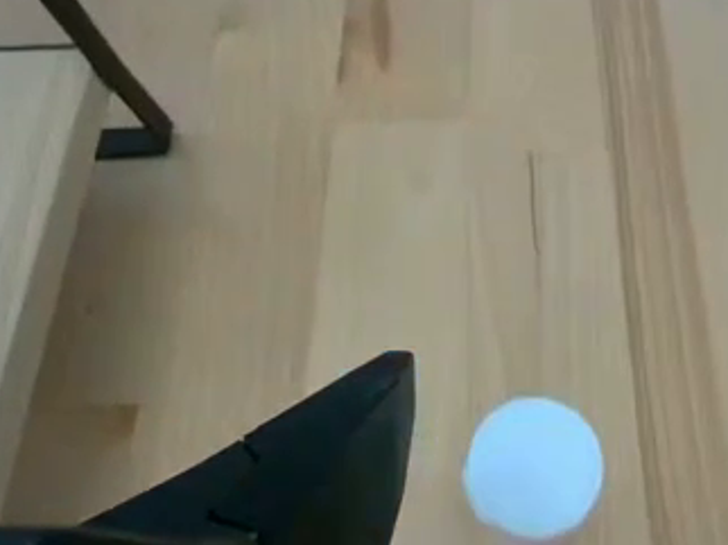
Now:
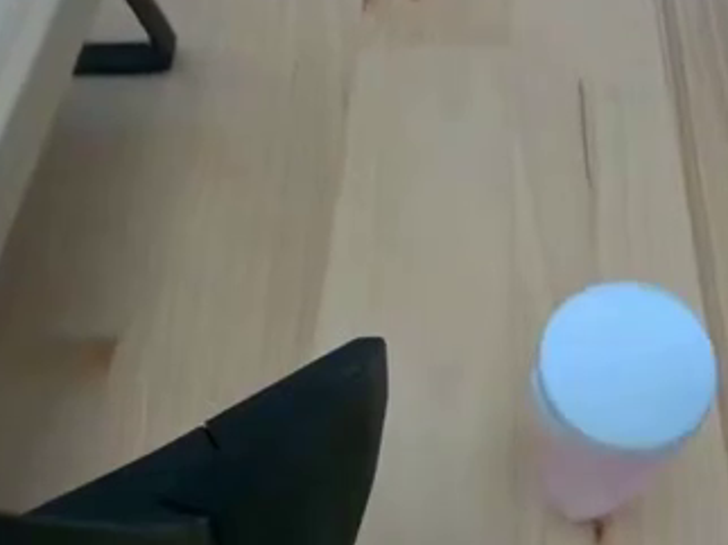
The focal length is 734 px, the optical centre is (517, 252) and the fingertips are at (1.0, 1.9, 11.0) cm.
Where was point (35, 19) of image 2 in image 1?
[55, 140]
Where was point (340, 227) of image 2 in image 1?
[322, 300]
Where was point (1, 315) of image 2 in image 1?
[41, 386]
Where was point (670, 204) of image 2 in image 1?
[606, 273]
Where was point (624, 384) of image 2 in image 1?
[532, 483]
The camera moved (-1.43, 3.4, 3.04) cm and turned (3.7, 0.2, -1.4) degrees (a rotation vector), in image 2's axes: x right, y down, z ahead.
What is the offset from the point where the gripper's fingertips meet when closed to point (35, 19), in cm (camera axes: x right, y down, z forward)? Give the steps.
Match in image 1: (55, 140)
Lens distortion: small
Without the rotation = (55, 140) rotated by (-3.7, -0.2, 1.4) degrees = (58, 177)
Disparity in y = 177 - 19 = 158 px
Pixels from centre = 177 - 252 = -75 px
Depth = (focal length * move down - pixels from centre * move ahead) / disparity = (734 * 3.4 - (-75) * 3.04) / 158 = (2495.6 - (-228)) / 158 = 2723.6 / 158 = 17.2 cm
Right of the camera ≈ -11.4 cm
Down from the camera ≈ -5.6 cm
From the fingertips = (right, down, depth) - fingertips = (-11.4, -5.6, 17.2) - (1.0, 1.9, 11.0) = (-12.4, -7.5, 6.2) cm
Between the fingers? no
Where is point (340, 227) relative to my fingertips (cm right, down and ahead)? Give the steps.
Match in image 1: (322, 300)
Lens distortion: small
Without the rotation = (322, 300) rotated by (-3.7, -0.2, 1.4) degrees = (316, 343)
Disparity in y = 343 - 227 = 116 px
Pixels from centre = 343 - 252 = 91 px
Depth = (focal length * move down - pixels from centre * move ahead) / disparity = (734 * 3.4 - 91 * 3.04) / 116 = (2495.6 - 276.64) / 116 = 2218.96 / 116 = 19.1 cm
Right of the camera = (x - centre x) * depth / focal length = (340 - 517) * 19.1 / 734 = -4.6 cm
Down from the camera = (y - centre y) * depth / focal length = (227 - 252) * 19.1 / 734 = -0.7 cm
From the fingertips = (right, down, depth) - fingertips = (-4.6, -0.7, 19.1) - (1.0, 1.9, 11.0) = (-5.6, -2.6, 8.1) cm
Between the fingers? no
